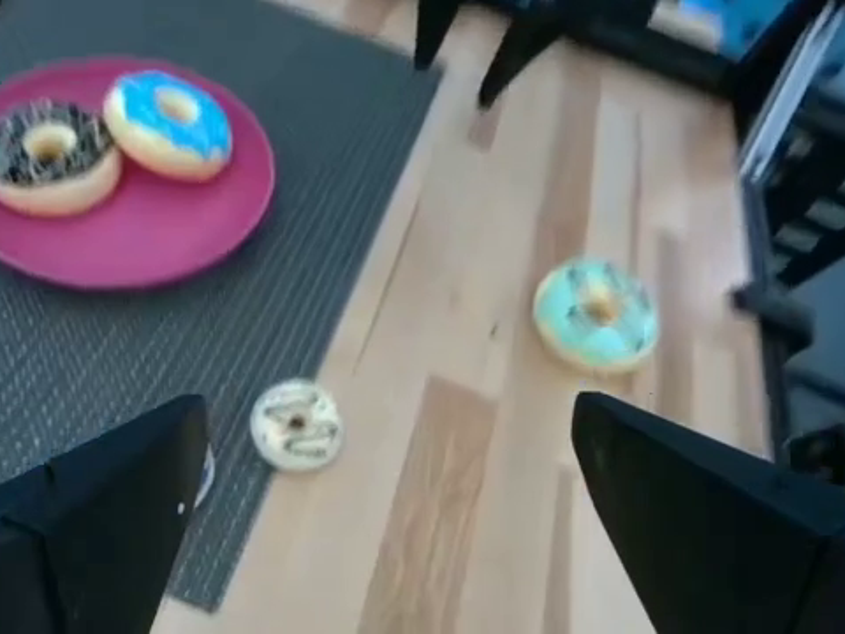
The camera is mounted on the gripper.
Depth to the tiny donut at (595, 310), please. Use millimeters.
369 millimeters.
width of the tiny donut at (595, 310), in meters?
0.079 meters.
